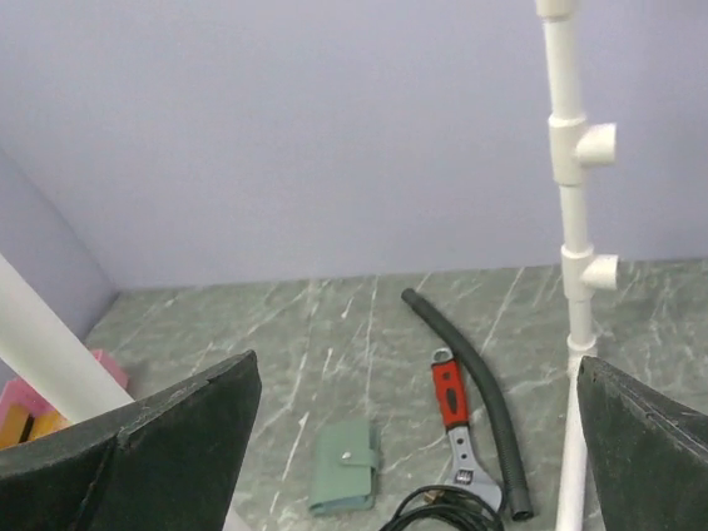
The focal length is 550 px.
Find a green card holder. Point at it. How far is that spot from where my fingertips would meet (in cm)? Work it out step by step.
Where the fingertips would meet: at (414, 366), depth ~ 14.9 cm
Green card holder: at (346, 445), depth ~ 66.5 cm
Forward = object depth - fingertip depth = 66.5 - 14.9 = 51.6 cm
Right of the fingertips ~ -10.4 cm
Down from the fingertips ~ 16.2 cm
Straight-line distance = sqrt(forward**2 + right**2 + down**2) = sqrt(51.6**2 + (-10.4)**2 + 16.2**2) = 55.1 cm
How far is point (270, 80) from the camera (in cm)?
71.6
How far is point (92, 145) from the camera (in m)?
0.844
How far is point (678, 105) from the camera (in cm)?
64.2
